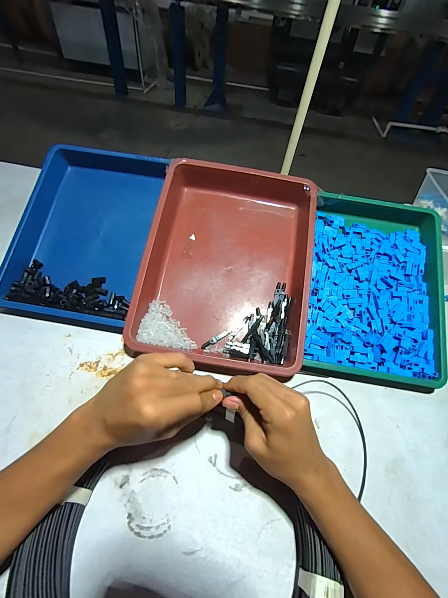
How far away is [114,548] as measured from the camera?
0.868 feet

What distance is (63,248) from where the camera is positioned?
0.488 meters

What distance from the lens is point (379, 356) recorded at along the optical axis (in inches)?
16.25

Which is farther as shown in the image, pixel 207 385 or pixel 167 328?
pixel 167 328

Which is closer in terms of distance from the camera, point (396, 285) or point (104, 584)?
point (104, 584)

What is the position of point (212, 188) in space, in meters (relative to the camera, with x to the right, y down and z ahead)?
(-0.020, -0.207, 0.519)

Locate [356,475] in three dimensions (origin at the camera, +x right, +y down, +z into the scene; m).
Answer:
(0.172, 0.228, 0.329)

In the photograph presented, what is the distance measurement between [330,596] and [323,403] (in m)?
0.211

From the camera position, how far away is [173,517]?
0.287 metres

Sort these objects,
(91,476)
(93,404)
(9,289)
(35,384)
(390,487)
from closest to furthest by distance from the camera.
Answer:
(93,404)
(91,476)
(390,487)
(35,384)
(9,289)

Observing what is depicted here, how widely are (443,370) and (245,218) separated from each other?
0.410m

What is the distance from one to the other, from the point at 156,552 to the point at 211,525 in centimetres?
6.1

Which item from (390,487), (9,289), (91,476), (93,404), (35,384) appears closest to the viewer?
(93,404)

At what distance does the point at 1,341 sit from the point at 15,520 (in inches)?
11.37

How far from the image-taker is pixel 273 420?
0.772ft

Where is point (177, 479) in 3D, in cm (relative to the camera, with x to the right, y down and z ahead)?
(-5.6, 21.9, 31.2)

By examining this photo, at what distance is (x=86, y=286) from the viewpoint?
0.461 meters

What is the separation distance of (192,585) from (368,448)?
264mm

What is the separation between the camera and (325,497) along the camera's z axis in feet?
0.774

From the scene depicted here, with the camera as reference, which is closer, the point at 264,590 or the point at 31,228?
the point at 264,590

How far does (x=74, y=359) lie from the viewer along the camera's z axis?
1.307 ft

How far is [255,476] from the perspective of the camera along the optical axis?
1.054 feet

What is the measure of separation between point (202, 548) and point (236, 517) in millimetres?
46
